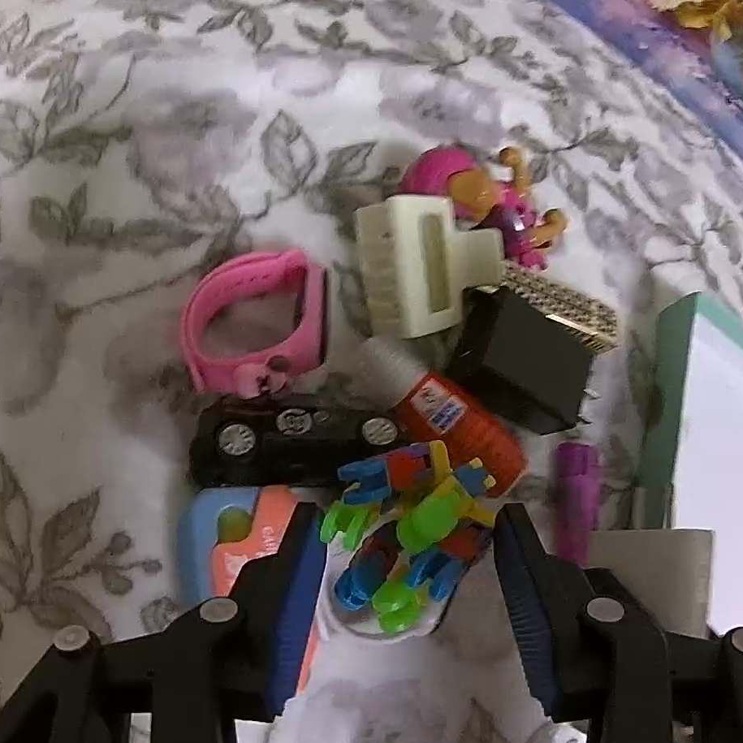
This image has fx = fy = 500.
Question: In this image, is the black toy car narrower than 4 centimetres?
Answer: Yep

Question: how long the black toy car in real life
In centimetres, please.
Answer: Roughly 6.5 centimetres

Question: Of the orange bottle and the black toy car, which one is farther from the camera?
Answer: The orange bottle

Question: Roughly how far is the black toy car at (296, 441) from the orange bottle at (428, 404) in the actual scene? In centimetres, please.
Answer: Roughly 5.2 centimetres

